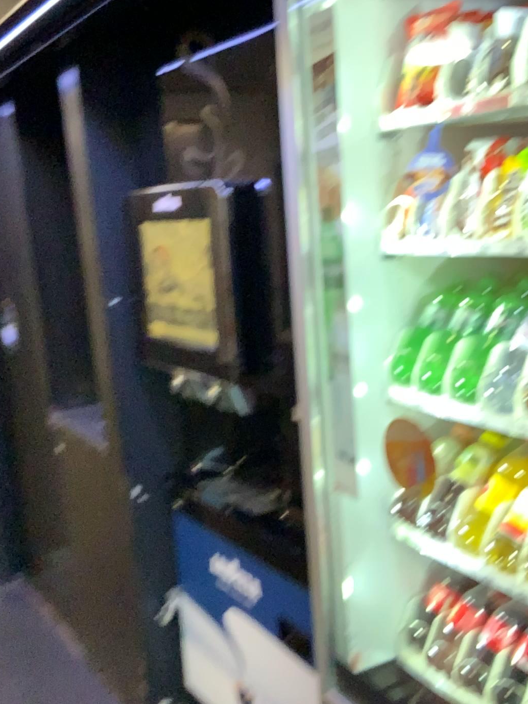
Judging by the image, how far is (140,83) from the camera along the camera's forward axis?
2022 mm

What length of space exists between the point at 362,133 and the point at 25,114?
144cm

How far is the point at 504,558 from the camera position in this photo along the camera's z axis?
1.33m

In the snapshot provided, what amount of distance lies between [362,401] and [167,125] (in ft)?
2.48

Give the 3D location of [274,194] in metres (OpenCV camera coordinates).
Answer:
(0.02, -0.27, 1.43)

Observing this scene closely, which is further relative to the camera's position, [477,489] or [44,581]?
[44,581]

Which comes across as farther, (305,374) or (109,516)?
(109,516)

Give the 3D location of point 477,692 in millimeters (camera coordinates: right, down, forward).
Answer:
(383, 612, 1484)

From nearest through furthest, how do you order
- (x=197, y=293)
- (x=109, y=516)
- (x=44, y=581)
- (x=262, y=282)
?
(x=262, y=282), (x=197, y=293), (x=109, y=516), (x=44, y=581)

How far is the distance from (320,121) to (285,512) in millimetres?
746

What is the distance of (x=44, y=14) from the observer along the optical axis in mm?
1604

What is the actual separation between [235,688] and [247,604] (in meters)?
0.27

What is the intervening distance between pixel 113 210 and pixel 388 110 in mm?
885

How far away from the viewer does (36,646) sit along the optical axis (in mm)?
2906

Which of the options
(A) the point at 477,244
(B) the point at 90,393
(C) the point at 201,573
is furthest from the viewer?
(B) the point at 90,393

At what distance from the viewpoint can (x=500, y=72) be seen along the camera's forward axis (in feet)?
4.02

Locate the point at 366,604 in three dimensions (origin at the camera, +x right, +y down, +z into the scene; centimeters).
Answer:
(20, 50, 163)

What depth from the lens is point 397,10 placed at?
4.52 ft

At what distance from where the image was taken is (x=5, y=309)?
2749 millimetres

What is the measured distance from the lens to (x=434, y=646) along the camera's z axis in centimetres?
156

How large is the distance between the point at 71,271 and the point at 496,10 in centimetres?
162

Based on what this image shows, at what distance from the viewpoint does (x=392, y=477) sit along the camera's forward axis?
52.5 inches

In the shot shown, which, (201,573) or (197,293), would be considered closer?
(197,293)
